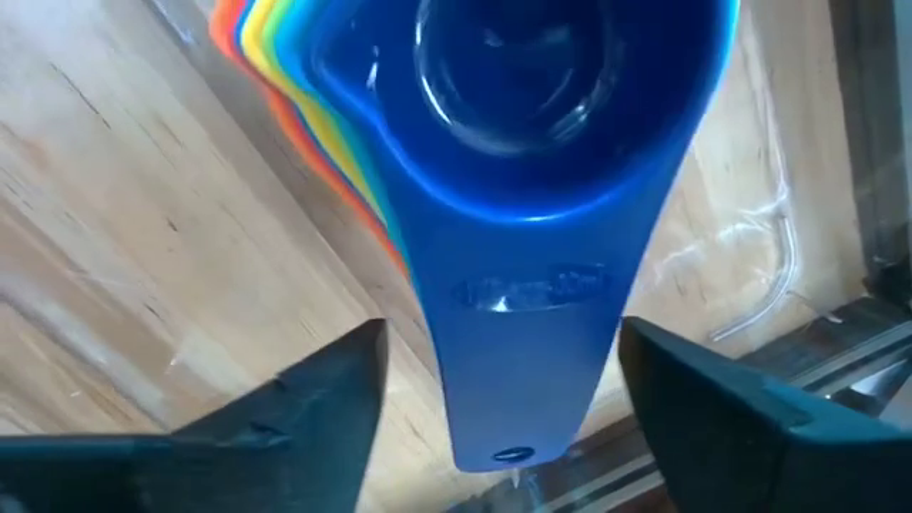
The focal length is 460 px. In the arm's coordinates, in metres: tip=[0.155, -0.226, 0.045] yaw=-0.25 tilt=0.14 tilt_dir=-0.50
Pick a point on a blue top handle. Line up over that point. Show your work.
Blue top handle: at (505, 193)
Where the gripper would land: (509, 335)
Gap right in the image ≈ -0.007 m
Gap up in the image ≈ 0.039 m
Image right, in the arm's axes = (cos(yaw), sin(yaw)) = (cos(-0.25), sin(-0.25)) = (0.969, -0.247)
Image up, in the arm's axes = (-sin(yaw), cos(yaw)) = (0.247, 0.969)
Move = gap right × image right + gap up × image up = -0.007 × (0.969, -0.247) + 0.039 × (0.247, 0.969) = (0.003, 0.040) m
Goal = tip + move = (0.155, -0.226) + (0.003, 0.040) = (0.158, -0.186) m
Distance to move = √(0.003² + 0.040²) = 0.040 m
Lined up before moving (within 0.02 m)? 0.040 ≥ 0.02, so no
